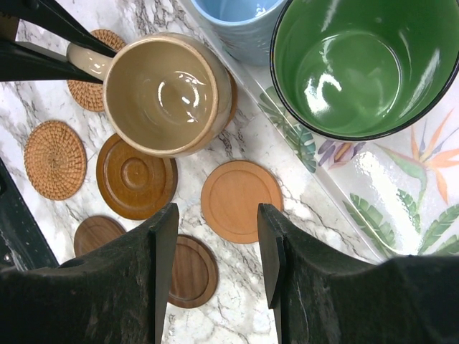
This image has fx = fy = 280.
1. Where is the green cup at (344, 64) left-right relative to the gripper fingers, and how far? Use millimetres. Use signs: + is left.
-111
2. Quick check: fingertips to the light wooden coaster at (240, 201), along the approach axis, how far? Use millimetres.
88
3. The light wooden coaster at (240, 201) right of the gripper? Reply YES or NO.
YES.
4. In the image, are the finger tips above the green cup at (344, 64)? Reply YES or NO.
NO.
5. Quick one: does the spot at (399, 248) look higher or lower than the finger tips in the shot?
Lower.
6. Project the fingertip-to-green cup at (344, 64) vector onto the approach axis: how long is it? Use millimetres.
151
